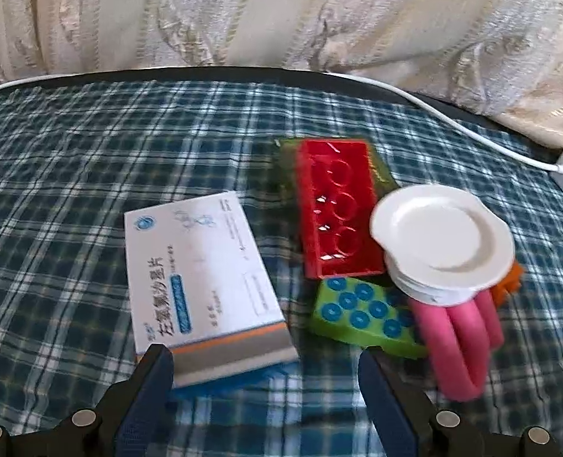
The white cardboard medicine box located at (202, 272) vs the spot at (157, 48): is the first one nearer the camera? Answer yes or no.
yes
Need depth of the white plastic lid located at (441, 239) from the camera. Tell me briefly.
Estimated at 137 mm.
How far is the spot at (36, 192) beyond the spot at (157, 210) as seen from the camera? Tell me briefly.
By about 28 mm.
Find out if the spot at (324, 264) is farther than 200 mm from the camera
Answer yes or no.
no
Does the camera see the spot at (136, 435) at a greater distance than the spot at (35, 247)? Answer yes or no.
no
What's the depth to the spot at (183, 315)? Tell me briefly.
The spot at (183, 315) sits about 133 mm away.
